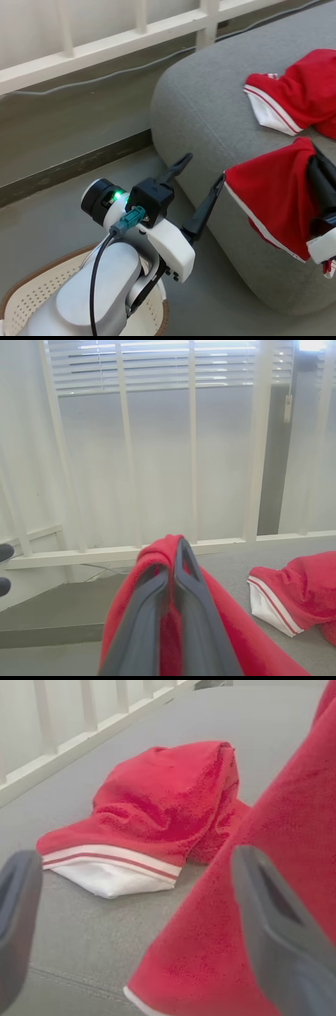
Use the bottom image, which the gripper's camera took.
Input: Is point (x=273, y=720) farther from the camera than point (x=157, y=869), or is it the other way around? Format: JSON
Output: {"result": "point (x=273, y=720)"}
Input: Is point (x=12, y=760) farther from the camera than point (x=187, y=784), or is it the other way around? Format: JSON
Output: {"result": "point (x=12, y=760)"}
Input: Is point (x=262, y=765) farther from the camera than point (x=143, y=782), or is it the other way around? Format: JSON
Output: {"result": "point (x=262, y=765)"}
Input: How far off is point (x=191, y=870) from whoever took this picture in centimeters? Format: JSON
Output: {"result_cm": 47}
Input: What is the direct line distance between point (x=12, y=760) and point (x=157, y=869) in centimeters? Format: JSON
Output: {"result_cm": 71}
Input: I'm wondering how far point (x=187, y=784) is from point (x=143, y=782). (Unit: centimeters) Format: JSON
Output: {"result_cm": 5}
